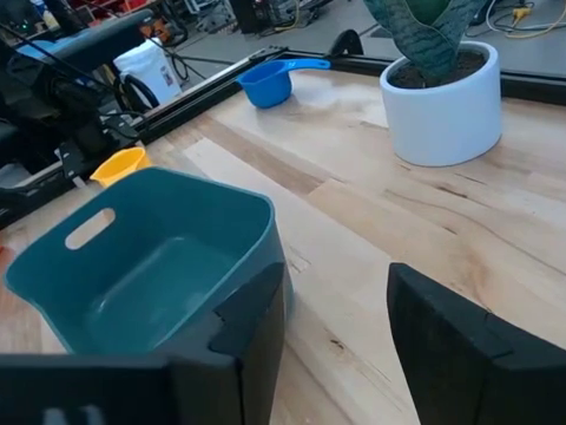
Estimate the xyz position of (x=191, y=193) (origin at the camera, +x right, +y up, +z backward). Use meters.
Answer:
(-0.077, 0.016, -0.329)

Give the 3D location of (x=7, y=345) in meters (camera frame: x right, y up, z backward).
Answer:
(-0.257, -0.124, -0.367)

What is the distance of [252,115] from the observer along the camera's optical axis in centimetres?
59.7

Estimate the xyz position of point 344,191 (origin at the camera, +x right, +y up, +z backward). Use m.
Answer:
(0.059, 0.020, -0.364)

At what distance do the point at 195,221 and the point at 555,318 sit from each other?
28.1 cm

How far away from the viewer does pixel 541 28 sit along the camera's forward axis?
258.4cm

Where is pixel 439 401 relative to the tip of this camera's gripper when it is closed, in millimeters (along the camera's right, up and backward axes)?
(14, -18, 36)

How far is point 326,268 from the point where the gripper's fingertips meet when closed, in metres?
0.19

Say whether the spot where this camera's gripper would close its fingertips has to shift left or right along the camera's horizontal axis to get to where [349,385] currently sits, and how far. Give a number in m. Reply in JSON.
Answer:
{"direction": "right", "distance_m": 0.023}

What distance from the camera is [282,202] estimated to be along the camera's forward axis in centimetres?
38.8

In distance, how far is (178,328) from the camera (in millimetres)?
185

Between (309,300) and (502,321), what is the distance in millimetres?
215

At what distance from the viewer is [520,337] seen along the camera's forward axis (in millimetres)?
63

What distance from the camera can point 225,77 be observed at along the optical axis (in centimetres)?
73.6

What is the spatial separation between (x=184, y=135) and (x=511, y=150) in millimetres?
478

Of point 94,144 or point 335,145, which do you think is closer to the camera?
point 335,145

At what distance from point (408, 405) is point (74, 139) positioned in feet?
2.06

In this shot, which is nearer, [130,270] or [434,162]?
[434,162]

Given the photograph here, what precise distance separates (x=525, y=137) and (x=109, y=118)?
0.67m

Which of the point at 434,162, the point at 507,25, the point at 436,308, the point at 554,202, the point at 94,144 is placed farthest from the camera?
the point at 507,25

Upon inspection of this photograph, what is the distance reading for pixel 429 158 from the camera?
339 millimetres

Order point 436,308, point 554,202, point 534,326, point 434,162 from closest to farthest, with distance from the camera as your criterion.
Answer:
point 436,308 < point 534,326 < point 554,202 < point 434,162

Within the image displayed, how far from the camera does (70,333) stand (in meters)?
0.29

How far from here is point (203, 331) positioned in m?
0.07

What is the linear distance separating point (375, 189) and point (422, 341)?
0.923ft

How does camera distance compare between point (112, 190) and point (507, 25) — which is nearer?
point (112, 190)

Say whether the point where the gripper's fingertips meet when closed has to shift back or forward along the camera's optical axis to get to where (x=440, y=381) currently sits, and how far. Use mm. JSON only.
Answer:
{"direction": "back", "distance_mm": 37}
